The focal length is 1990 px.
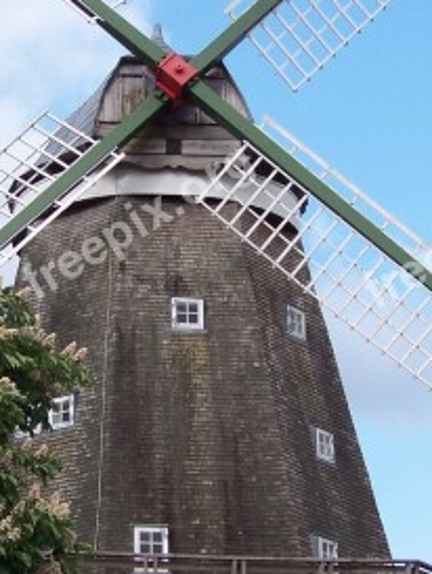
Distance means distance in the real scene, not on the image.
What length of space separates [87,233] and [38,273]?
134 centimetres

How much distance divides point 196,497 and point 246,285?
345cm

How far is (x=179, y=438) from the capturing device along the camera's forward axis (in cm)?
2720

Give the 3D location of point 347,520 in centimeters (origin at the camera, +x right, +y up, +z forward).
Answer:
(187, -334, 2844)

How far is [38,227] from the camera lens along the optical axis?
27.4 metres

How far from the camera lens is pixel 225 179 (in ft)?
93.7

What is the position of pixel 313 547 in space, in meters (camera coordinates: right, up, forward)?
(1.33, -3.57, 27.20)

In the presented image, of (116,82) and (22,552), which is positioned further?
(116,82)

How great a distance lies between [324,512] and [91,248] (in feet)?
16.8

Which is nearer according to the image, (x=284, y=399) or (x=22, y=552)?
(x=22, y=552)

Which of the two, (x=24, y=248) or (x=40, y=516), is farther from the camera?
(x=24, y=248)

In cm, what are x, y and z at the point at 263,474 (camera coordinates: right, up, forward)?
(64, -257, 2717)

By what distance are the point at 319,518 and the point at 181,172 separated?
17.6 ft

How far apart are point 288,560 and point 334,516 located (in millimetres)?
2457

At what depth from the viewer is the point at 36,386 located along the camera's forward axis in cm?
2024

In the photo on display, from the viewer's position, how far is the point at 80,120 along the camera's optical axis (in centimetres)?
2943

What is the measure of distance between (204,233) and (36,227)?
265 centimetres

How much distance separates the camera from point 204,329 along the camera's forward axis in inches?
1111

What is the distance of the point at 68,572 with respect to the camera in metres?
19.7

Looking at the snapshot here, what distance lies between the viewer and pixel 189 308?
2839 cm

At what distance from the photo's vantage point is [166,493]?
1058 inches
